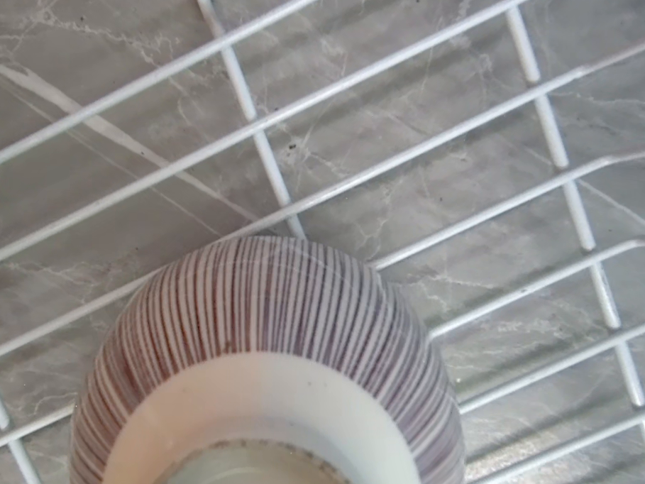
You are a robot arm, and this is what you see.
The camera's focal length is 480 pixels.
Q: Distance of pixel (94,103) from the lens, in cm? No need to be exact.
A: about 14 cm
Q: Guess how far pixel (172,127) is from the lens. I need it in cm. No need to be exact.
A: about 16 cm
Q: Pixel (239,386) and pixel (482,380): which one is nearer to the camera?
A: pixel (239,386)
Q: Camera distance of pixel (128,143), in cm? No need to be exact.
A: about 16 cm
Q: Compute the depth of pixel (181,29) in camera coordinates. I need it in cm. No need to be exact.
A: about 16 cm
